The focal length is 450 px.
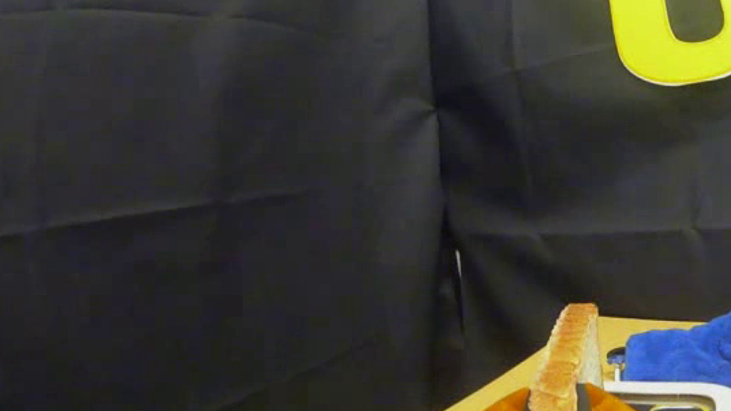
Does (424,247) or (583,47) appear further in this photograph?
(424,247)

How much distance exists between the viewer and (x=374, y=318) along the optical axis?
0.905 meters

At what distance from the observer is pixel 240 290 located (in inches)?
29.33

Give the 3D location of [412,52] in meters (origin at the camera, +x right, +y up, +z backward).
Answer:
(0.086, 0.406, -0.997)

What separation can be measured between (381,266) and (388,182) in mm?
201

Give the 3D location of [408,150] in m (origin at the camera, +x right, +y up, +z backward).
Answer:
(0.093, 0.137, -0.990)

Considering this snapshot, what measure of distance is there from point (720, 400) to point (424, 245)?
84.6 cm

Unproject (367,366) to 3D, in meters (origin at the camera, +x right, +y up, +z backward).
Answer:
(-0.019, -0.373, -0.881)

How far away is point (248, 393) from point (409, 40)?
90.6 centimetres

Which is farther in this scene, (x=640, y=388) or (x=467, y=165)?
(x=467, y=165)

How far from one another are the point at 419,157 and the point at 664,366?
73.7 centimetres

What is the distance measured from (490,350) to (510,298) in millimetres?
182

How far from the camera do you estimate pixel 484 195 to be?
93.9 centimetres

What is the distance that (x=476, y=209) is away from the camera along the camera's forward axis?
0.965 meters

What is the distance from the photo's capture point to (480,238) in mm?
966

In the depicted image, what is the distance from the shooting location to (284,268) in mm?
799

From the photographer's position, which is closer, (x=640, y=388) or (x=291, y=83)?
(x=640, y=388)

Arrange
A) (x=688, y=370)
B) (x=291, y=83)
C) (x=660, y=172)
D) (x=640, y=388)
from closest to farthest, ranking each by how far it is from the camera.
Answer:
(x=640, y=388) → (x=688, y=370) → (x=660, y=172) → (x=291, y=83)

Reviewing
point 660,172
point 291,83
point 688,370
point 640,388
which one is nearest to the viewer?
point 640,388

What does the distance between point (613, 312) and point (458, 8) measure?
2.766ft

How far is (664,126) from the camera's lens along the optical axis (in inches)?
23.20

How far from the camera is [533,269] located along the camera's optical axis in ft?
2.788

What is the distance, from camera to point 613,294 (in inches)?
27.60
